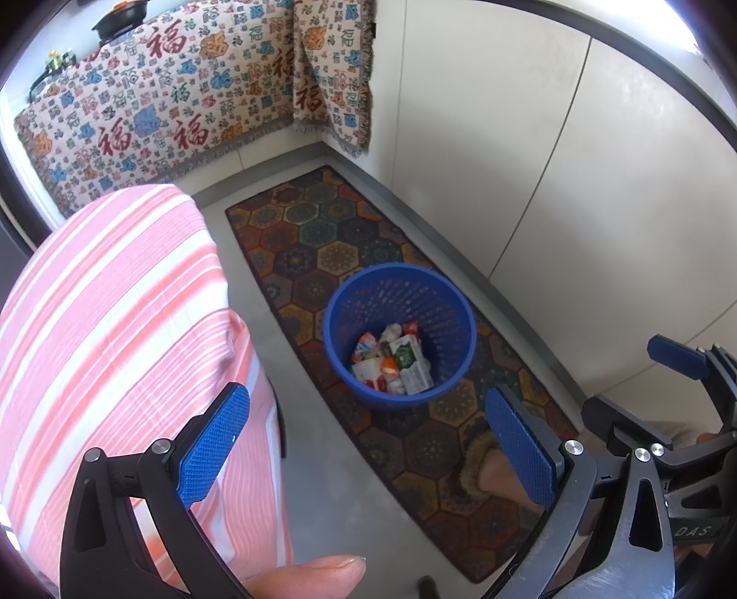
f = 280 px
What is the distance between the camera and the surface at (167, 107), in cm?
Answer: 54.7 cm
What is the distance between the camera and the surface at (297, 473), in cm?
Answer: 54.3 cm
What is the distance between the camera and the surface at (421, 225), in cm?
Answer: 86.9 cm
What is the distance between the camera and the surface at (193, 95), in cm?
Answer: 57.4 cm
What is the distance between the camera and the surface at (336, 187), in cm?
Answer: 102.4 cm
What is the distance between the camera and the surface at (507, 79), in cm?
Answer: 34.1 cm
